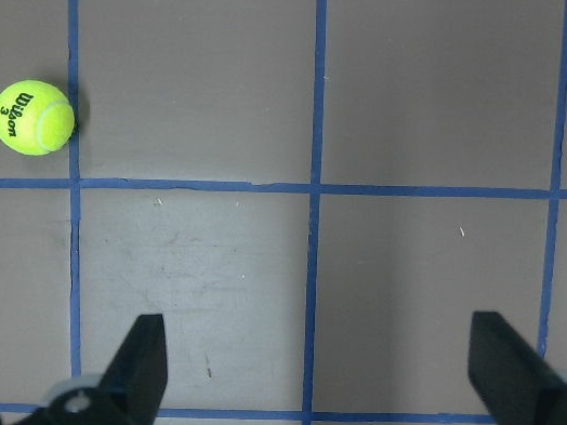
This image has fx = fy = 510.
1. How far away from the viewer does the point at (536, 79) sit? (Unit: centimetres) A rough figure will do. Number only.
49
2. Not the pixel distance, the real one: how far is the point at (89, 133) from the point at (536, 79)? (Unit: centimetres) A rough figure will do. Number only.
44
3. What's the distance from my viewpoint to the point at (231, 316)? (Unit: centimetres) A rough figure will do. Number only.
52
4. Measure how far the point at (201, 127) and the point at (408, 42) are from each other. (Unit: centimetres) A rough figure will do. Number only.
22
5. camera to the point at (201, 127) distance pls
(Unit: centimetres) A rough figure will do. Number only.
50
6. Distance from the point at (444, 306) to the point at (231, 316)? (Unit: centimetres) A rough figure will do. Number only.
22
